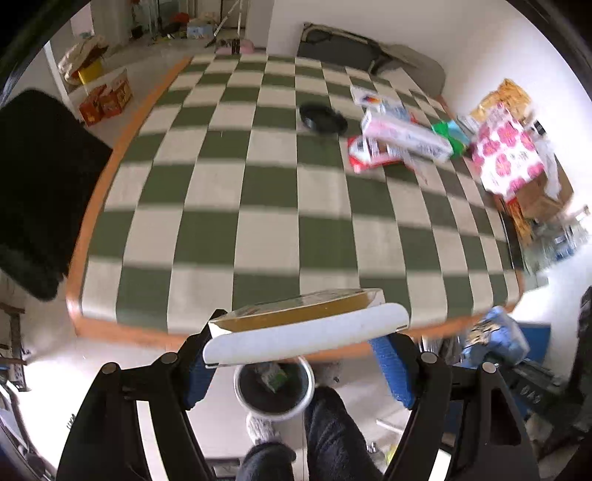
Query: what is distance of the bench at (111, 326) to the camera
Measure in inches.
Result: I'd estimate 8.1 inches.
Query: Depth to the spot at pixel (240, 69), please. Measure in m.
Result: It's roughly 0.430 metres from the lens.
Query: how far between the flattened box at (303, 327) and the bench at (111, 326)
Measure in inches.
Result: About 11.2 inches apart.
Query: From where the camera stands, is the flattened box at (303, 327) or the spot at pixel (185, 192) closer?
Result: The flattened box at (303, 327) sits closer.
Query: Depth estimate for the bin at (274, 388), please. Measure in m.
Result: Around 0.698 metres.
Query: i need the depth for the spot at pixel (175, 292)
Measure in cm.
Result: Roughly 23.5 centimetres.
